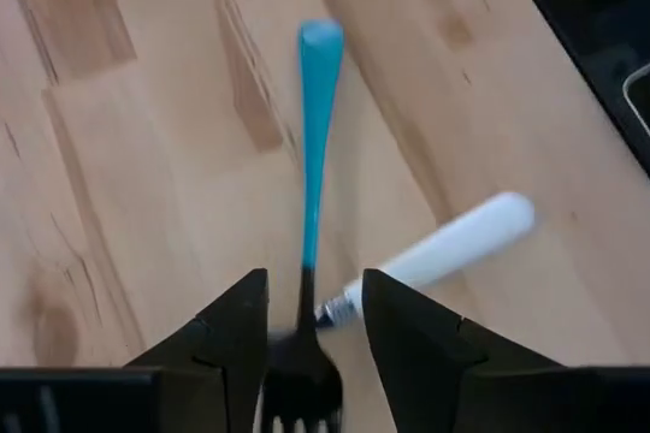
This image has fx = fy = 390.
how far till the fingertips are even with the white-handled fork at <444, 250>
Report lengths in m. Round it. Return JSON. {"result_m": 0.04}
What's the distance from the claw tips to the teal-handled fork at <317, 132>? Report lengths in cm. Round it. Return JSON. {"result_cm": 7}
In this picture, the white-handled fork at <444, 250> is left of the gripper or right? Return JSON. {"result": "right"}
